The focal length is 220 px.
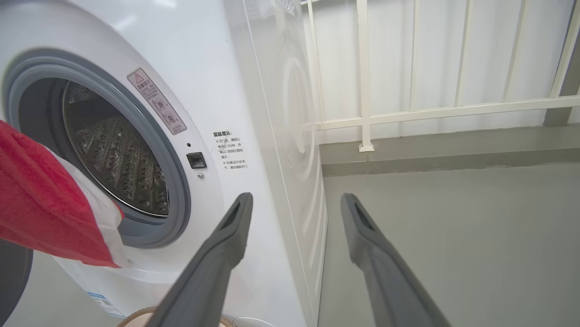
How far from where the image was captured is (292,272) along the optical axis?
36.2 centimetres

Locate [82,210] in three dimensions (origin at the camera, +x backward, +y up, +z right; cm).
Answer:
(-25.8, -3.3, -24.2)

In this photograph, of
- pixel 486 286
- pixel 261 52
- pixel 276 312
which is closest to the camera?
pixel 261 52

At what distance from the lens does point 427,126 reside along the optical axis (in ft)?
4.064

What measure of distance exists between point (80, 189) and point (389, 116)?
121.0 centimetres

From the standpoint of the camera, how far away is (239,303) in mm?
435

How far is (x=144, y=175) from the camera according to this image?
0.696 metres

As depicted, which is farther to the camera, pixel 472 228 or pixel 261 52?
pixel 472 228

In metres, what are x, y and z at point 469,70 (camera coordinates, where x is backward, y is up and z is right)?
(-1.005, 0.531, 0.863)

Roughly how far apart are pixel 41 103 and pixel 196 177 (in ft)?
1.072

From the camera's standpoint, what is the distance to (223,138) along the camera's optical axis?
0.261m

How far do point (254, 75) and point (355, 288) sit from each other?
1.995 ft

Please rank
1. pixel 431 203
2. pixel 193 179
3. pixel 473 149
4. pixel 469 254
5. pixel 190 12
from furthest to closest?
1. pixel 473 149
2. pixel 431 203
3. pixel 469 254
4. pixel 193 179
5. pixel 190 12

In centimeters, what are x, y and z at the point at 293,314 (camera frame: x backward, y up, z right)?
(-42.1, -25.0, 1.3)

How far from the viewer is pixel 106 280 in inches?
20.59

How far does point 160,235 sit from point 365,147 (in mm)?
1052

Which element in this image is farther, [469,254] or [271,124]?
[469,254]

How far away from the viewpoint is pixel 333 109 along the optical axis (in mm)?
1233

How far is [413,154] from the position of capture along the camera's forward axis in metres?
1.088

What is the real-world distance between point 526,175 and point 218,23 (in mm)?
1297

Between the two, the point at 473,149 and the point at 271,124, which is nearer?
the point at 271,124

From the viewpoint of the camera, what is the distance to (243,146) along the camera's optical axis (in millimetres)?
260

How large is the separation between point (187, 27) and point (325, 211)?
2.313 ft
